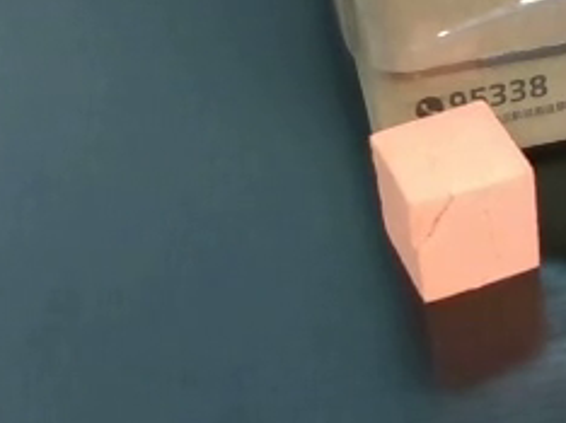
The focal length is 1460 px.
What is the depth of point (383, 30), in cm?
40.4
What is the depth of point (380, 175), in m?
0.41
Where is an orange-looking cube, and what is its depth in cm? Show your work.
Location: (458, 184)
Opposite edges: (433, 117), (486, 283)
Span in pixels = √((486 - 433)² + (283 - 117)²) = 174 px
Physical span ≈ 4.9 cm
Distance from the camera = focal length · physical span / span in pixels = 1460 · 4.9 / 174 = 41.1 cm
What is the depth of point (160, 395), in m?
0.40
